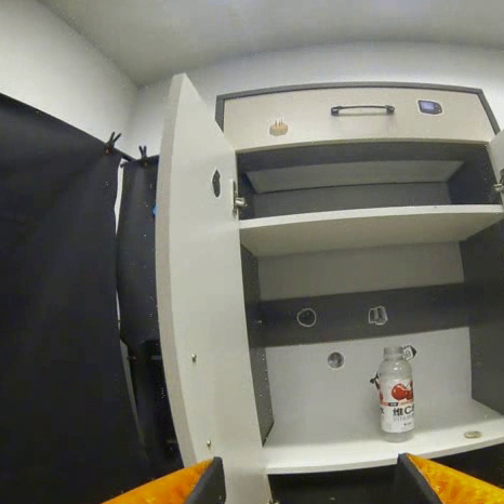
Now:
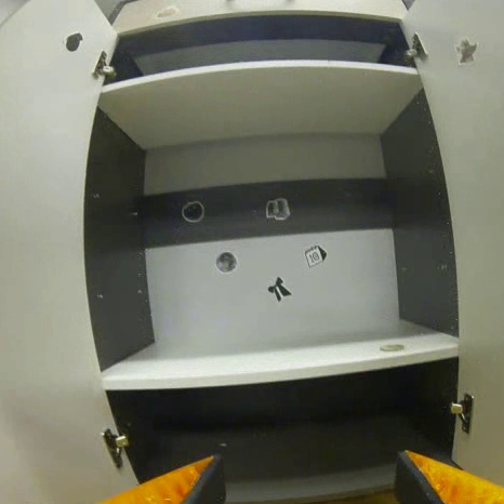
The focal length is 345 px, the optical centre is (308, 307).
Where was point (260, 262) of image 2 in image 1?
[363, 359]
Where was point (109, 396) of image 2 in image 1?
[268, 477]
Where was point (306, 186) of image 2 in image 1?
[400, 294]
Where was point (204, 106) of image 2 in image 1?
[322, 235]
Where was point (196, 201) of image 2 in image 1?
[308, 308]
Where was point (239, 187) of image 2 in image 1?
[345, 296]
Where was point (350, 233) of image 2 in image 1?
[435, 332]
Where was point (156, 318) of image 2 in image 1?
[276, 409]
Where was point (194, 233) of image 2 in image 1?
[307, 335]
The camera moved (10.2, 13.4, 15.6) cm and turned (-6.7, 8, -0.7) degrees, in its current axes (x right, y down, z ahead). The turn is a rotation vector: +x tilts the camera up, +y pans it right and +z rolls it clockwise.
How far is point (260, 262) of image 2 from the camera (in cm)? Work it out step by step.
Same point in image 1: (363, 359)
Lens distortion: too large to triangulate
Depth ≈ 60.7 cm
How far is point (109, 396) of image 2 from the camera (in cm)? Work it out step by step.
Same point in image 1: (268, 477)
Lens distortion: too large to triangulate
Depth ≈ 36.2 cm
